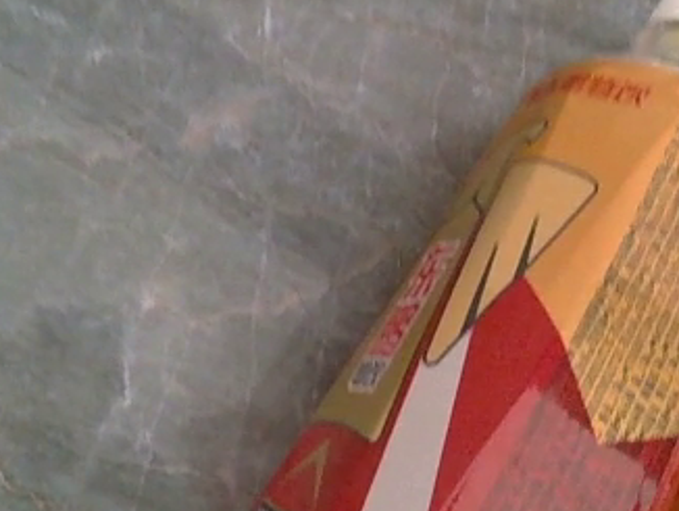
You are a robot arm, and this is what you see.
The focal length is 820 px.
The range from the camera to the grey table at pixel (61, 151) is 19 centimeters.
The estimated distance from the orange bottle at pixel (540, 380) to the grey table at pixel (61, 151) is 12 centimeters.
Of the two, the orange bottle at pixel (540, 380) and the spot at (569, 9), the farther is the spot at (569, 9).
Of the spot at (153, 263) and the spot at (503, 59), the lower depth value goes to the spot at (153, 263).
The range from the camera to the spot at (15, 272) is 18 centimeters.
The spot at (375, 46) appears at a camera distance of 21 centimeters.
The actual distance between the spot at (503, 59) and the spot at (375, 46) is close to 4 centimeters.
